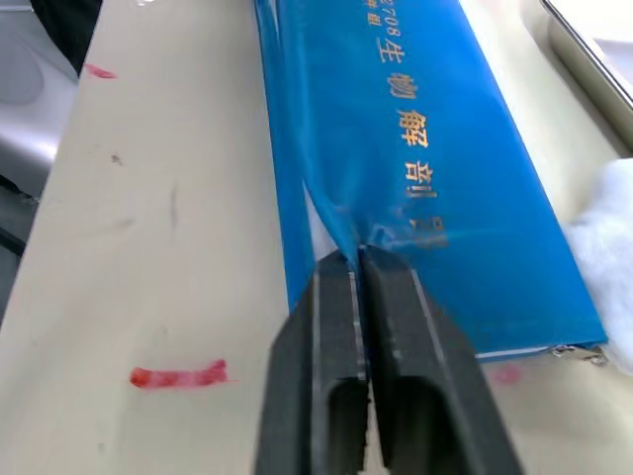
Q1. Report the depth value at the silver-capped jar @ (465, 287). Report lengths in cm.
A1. no silver-capped jar in this image

